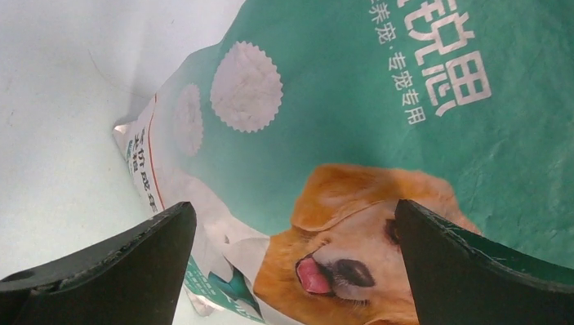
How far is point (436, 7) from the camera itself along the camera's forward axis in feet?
0.41

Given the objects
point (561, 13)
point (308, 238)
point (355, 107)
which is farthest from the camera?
point (308, 238)

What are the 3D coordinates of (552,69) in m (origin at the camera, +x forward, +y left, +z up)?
(0.113, -0.089, 0.031)

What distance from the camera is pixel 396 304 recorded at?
174 millimetres

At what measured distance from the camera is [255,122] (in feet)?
0.57

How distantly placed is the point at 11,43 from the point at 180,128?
0.23 m

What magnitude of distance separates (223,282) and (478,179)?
180mm

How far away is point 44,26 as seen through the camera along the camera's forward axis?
13.41 inches

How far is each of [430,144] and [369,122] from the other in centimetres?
2.7

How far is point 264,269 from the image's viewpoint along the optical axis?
209 mm

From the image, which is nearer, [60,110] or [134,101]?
[60,110]

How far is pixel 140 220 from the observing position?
0.35m

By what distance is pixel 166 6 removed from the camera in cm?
42.7

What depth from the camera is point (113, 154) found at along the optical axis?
35.4 cm

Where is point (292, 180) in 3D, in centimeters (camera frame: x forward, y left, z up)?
(17.6, -0.3, -0.9)

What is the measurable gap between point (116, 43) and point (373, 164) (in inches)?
13.37

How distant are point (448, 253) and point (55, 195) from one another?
333 millimetres

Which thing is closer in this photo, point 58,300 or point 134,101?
point 58,300

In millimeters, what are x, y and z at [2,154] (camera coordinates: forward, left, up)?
(299, 239, 6)

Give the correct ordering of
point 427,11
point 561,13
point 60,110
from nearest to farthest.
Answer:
point 561,13, point 427,11, point 60,110

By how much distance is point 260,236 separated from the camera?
202 mm

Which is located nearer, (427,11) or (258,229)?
(427,11)

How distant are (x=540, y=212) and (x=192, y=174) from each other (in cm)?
18.0
